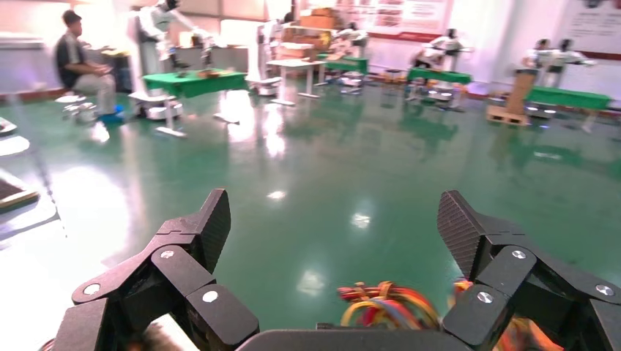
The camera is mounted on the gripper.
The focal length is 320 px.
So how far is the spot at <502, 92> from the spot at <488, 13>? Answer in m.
The Euclidean distance from the spot at <502, 92> to the spot at <488, 13> measures 1.63 m.
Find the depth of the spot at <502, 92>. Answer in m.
From the lens, the spot at <502, 92> is about 6.80 m away.
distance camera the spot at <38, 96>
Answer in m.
From the viewpoint of this photo, the spot at <38, 96> is 4.56 m away.
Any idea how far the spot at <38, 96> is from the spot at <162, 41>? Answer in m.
Straight-line distance, the spot at <38, 96> to the spot at <162, 41>: 2.28 m.
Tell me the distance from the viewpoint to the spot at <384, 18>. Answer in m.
Looking through the camera, the spot at <384, 18> is about 7.24 m away.
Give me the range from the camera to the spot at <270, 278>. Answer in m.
The distance from the camera to the spot at <270, 278> is 1.74 m.
